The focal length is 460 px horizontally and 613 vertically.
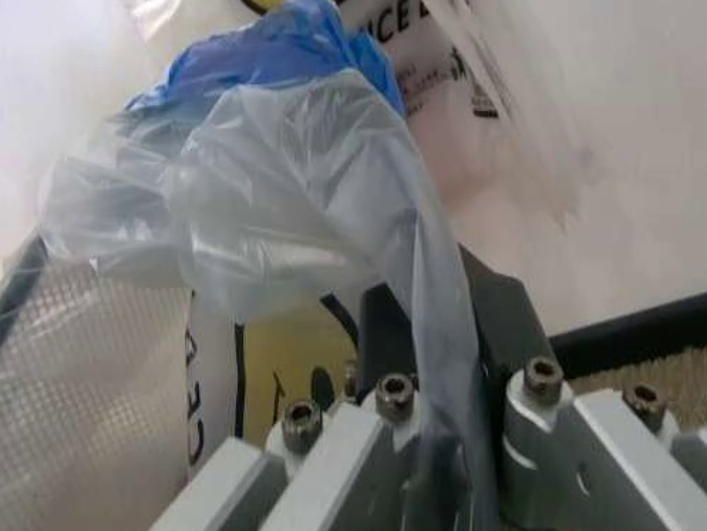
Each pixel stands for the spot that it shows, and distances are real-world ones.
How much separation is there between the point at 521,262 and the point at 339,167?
13.65 inches

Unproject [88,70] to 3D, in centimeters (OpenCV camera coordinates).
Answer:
(-24.9, -13.8, 44.8)

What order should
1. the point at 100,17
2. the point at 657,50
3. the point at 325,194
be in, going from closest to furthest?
the point at 325,194 < the point at 657,50 < the point at 100,17

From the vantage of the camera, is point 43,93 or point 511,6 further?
point 43,93

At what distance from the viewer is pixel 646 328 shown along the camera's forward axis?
42.5 centimetres

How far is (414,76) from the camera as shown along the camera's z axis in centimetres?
33.9

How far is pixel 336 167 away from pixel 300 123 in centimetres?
1.4

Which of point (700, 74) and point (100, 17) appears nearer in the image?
point (700, 74)

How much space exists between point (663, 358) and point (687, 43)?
23.5 cm

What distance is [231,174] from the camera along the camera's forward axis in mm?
133

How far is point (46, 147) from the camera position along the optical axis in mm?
513

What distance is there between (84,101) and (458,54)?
1.211ft

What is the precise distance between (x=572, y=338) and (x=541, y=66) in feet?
0.716

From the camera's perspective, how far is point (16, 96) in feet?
1.593

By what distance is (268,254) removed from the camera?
0.446ft

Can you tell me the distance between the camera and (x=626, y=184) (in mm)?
366

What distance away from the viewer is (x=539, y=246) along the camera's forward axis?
0.416 metres

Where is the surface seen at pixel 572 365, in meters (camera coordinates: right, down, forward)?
(0.229, 0.078, 0.466)

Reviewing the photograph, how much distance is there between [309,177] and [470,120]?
0.245 metres

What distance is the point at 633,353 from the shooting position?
17.31 inches

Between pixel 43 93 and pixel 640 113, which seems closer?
pixel 640 113

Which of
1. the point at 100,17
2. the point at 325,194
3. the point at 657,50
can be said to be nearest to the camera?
the point at 325,194

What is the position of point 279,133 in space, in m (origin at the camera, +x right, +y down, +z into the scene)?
(-0.020, -0.027, 0.129)
